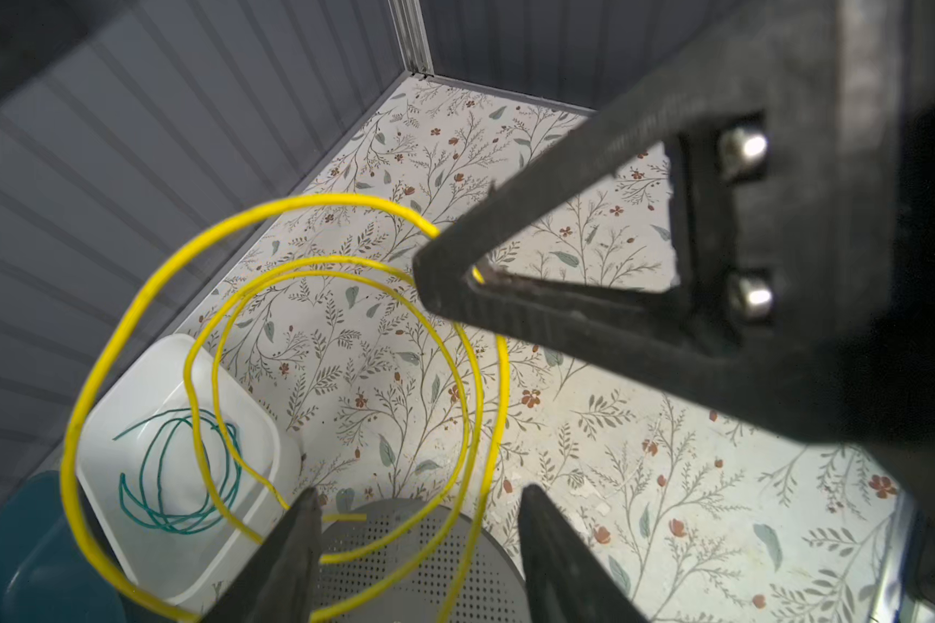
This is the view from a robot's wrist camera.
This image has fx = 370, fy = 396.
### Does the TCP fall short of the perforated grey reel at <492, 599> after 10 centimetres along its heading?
no

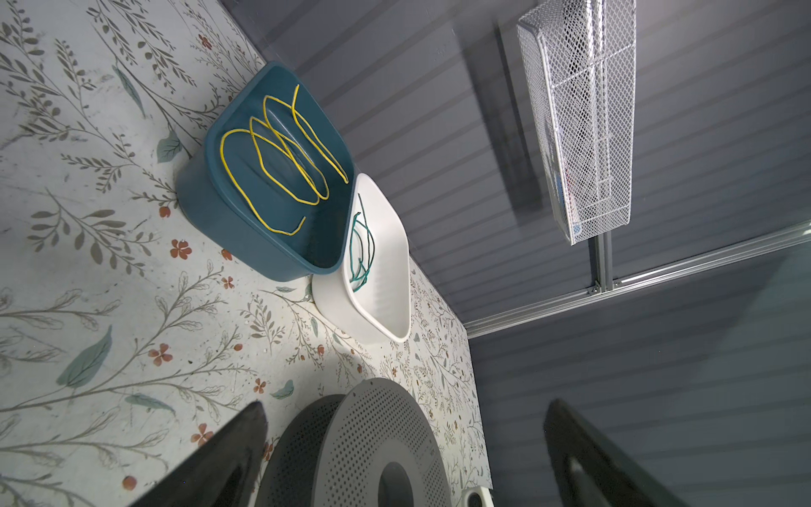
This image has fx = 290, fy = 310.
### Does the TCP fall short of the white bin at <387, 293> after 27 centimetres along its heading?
yes

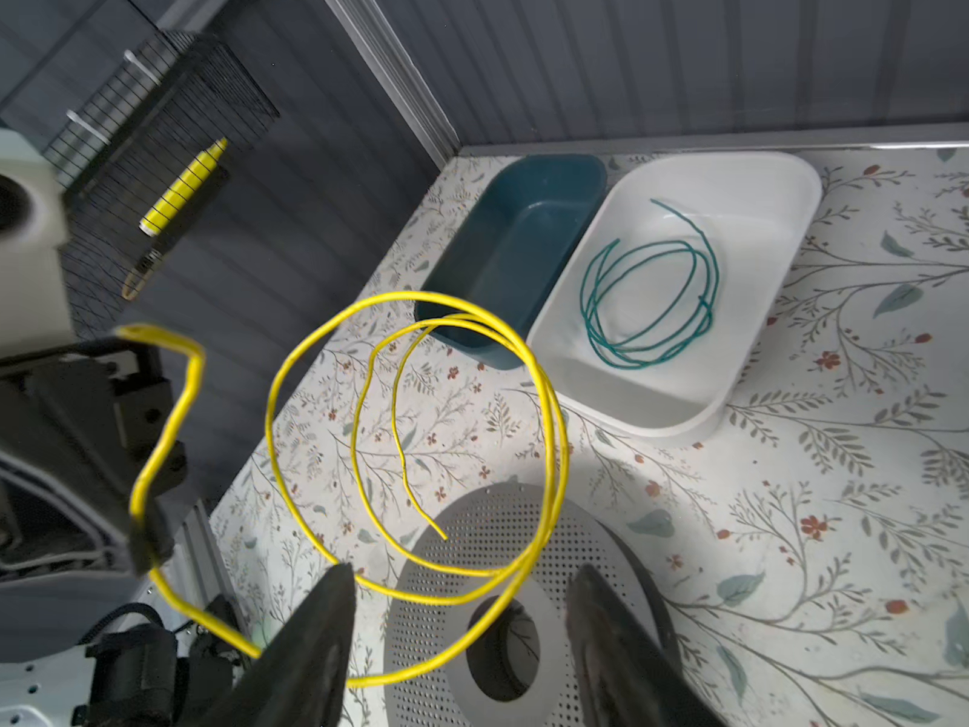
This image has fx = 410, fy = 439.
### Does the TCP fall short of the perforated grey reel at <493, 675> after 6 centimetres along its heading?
yes

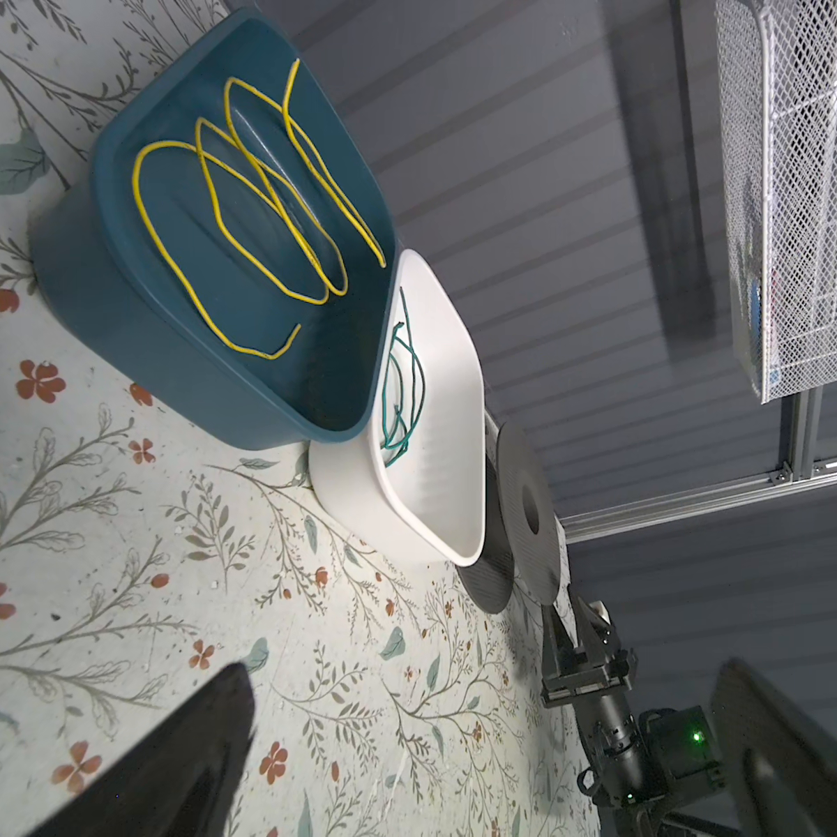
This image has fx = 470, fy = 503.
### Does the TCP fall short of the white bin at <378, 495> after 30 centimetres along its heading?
no

